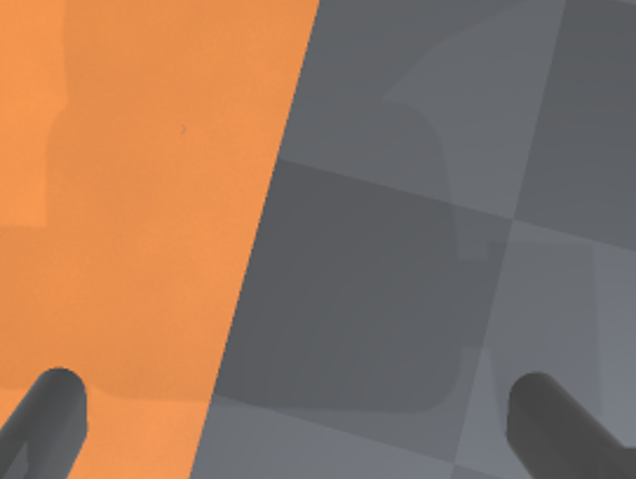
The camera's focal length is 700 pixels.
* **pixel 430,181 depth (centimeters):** 16.8
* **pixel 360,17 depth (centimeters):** 16.9
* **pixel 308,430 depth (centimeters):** 16.2
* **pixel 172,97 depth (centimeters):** 16.6
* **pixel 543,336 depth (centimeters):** 16.7
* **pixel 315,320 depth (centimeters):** 16.4
